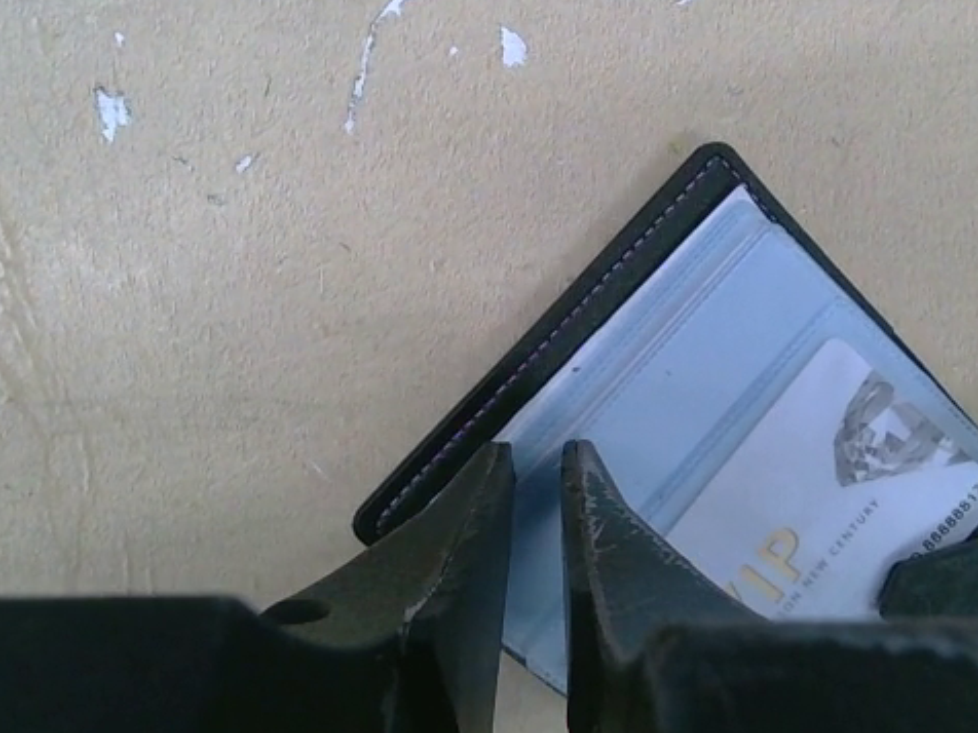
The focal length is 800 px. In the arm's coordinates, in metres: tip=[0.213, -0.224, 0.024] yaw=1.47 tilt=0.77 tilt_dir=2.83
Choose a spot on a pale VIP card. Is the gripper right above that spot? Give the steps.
Pale VIP card: pixel (845, 483)
Spot straight below the gripper: (530, 452)
Offset right in the picture ≈ 0.065 m
Offset up in the picture ≈ -0.009 m
Picture right, in the arm's axes = (cos(yaw), sin(yaw)) = (cos(1.47), sin(1.47)) = (0.101, 0.995)
Picture up, in the arm's axes = (-sin(yaw), cos(yaw)) = (-0.995, 0.101)
Move = offset right × picture right + offset up × picture up = 0.065 × (0.101, 0.995) + (-0.009) × (-0.995, 0.101) = (0.016, 0.064) m
Target = tip + move = (0.213, -0.224) + (0.016, 0.064) = (0.229, -0.160) m
Distance to move = √(0.016² + 0.064²) = 0.066 m
Lined up (within 0.02 m)? 0.066 ≥ 0.02, so no
